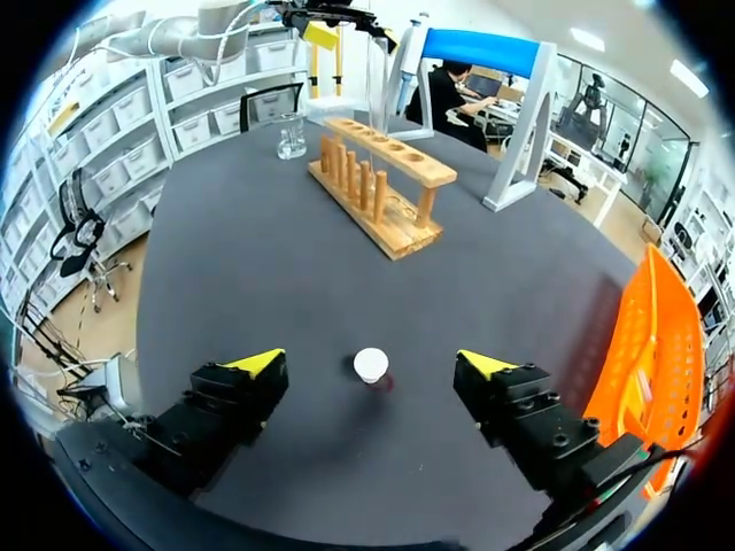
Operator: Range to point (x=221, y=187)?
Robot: 35.4 centimetres.
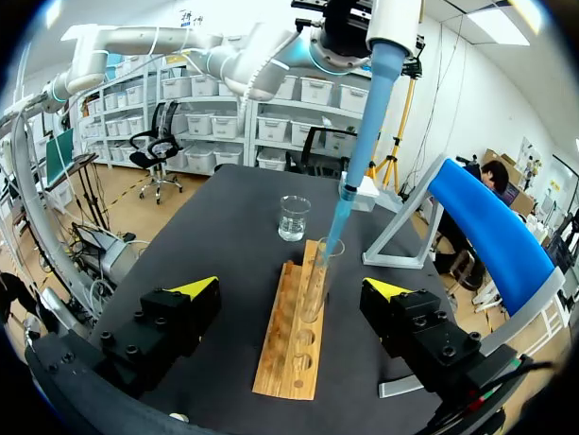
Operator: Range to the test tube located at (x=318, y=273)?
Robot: 16.3 centimetres.
